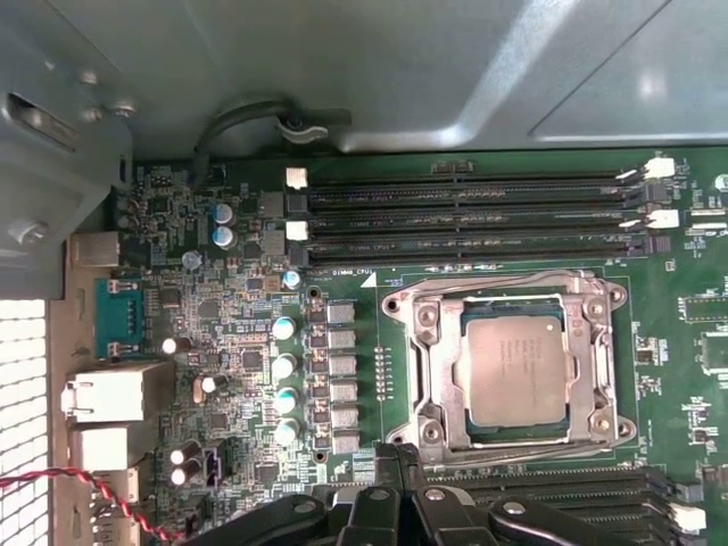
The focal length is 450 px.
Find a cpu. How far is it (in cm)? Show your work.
Location: (519, 369)
Edges: (454, 371), (565, 371)
Size in the image = 565 − 454 = 111 px
Physical size ≈ 4.5 cm
Depth = focal length × physical size / size in the image = 450 × 4.5 / 111 = 18.2 cm
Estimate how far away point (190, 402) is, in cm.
18.2
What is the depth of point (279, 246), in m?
0.181
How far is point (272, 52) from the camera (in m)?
0.121
